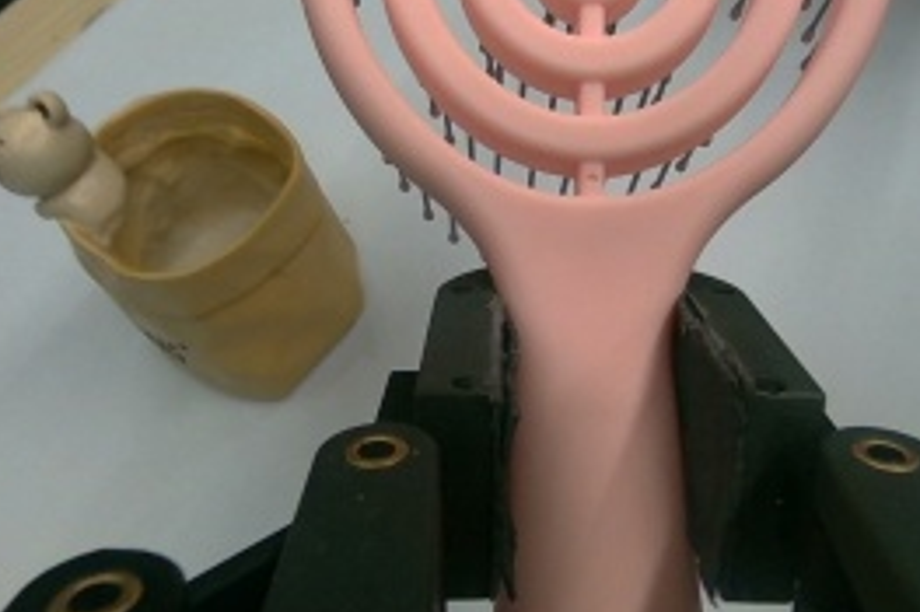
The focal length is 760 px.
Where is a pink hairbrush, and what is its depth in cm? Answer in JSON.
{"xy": [613, 89], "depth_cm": 8.2}
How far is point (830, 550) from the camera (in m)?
0.063
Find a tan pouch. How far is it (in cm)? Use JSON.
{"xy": [225, 264], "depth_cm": 20.3}
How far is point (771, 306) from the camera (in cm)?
26.6
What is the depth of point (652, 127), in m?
0.080
